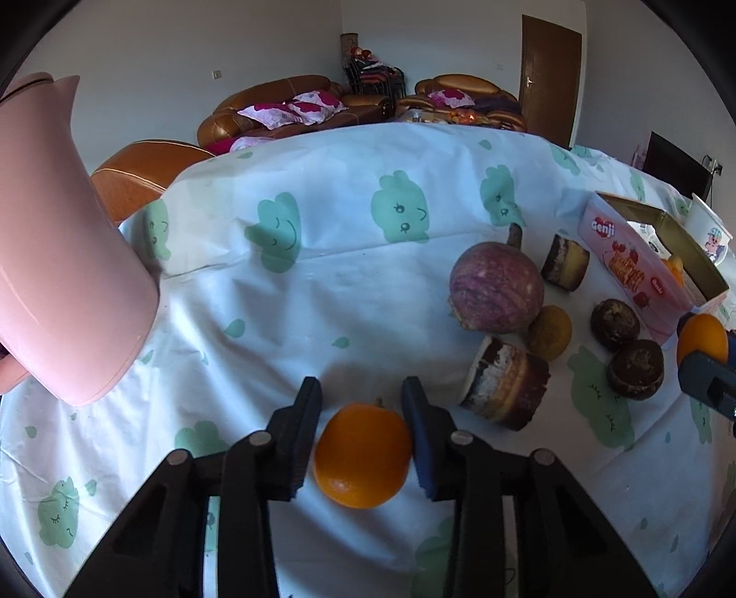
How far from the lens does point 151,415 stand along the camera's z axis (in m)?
0.117

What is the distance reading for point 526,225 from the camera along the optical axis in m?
0.198

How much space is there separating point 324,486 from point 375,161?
0.214 meters

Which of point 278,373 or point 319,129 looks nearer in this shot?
point 278,373

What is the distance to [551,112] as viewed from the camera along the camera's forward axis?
99.98 inches

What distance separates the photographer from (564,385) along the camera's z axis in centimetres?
11.8

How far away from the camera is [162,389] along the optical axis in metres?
0.125

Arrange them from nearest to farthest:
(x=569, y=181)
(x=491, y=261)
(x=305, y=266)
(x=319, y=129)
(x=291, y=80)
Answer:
(x=491, y=261) → (x=305, y=266) → (x=569, y=181) → (x=319, y=129) → (x=291, y=80)

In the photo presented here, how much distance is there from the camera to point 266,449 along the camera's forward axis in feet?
0.235

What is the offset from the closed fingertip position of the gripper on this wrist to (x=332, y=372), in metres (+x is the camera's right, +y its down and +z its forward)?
(-0.013, -0.007, 0.002)

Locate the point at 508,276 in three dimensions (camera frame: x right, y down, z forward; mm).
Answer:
(66, -17, 112)

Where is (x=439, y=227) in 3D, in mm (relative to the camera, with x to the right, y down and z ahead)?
(61, -67, 204)

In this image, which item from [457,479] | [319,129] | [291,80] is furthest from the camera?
[291,80]

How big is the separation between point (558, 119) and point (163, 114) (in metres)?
4.752

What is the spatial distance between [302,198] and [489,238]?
0.141m

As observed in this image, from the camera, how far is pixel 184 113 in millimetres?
1506

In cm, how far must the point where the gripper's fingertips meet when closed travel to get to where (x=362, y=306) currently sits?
5.0

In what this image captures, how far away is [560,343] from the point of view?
0.387 feet

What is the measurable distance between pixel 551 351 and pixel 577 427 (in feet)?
0.143

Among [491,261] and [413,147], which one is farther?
[413,147]

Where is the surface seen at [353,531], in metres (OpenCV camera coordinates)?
(-0.002, 0.083, 0.085)

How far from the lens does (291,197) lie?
0.191 metres

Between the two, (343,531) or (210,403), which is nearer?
(343,531)

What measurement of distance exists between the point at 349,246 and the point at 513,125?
11.052ft

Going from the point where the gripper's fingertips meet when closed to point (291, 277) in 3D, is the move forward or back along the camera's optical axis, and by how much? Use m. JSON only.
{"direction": "forward", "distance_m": 0.049}

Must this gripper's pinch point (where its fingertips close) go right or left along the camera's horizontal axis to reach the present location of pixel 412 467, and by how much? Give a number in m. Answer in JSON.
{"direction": "right", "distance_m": 0.021}

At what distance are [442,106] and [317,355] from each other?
11.368 ft
